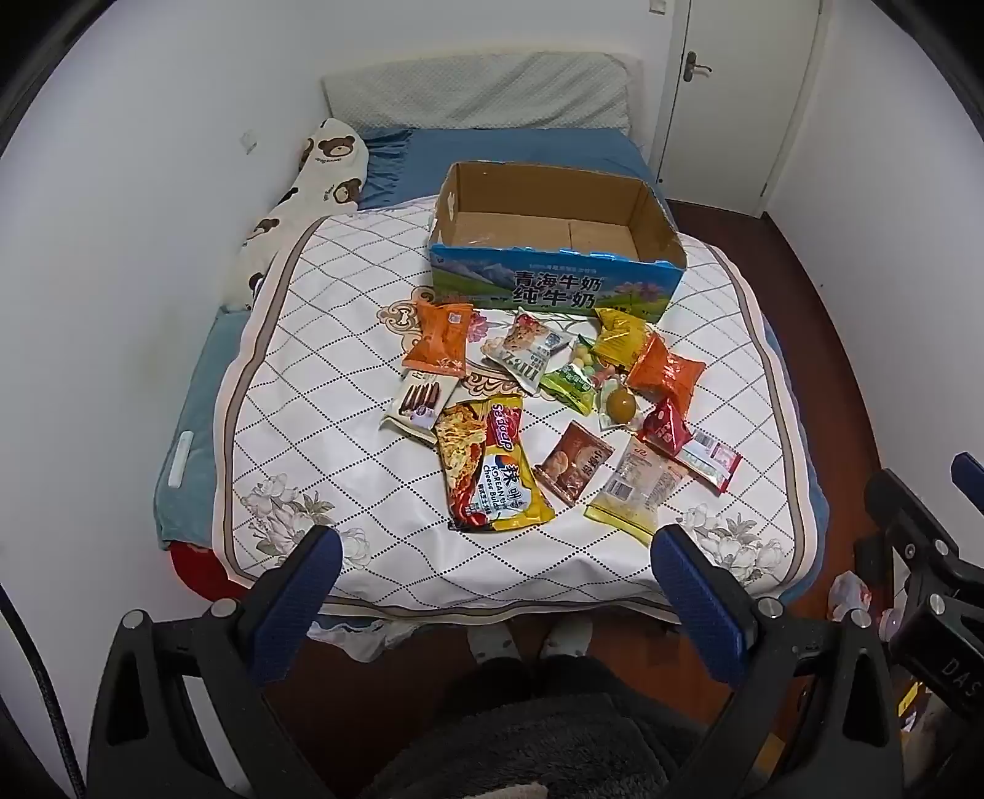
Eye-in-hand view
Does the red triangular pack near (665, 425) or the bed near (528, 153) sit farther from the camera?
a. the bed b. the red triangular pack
a.
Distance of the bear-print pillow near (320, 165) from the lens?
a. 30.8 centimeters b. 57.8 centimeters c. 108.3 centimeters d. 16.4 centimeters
c.
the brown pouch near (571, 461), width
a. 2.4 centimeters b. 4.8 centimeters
b.
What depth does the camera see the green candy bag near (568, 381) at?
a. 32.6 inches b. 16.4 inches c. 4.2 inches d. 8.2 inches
b.
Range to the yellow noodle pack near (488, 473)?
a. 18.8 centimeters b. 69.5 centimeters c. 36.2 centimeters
c.
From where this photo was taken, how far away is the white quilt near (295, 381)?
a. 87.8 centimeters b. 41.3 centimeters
b.
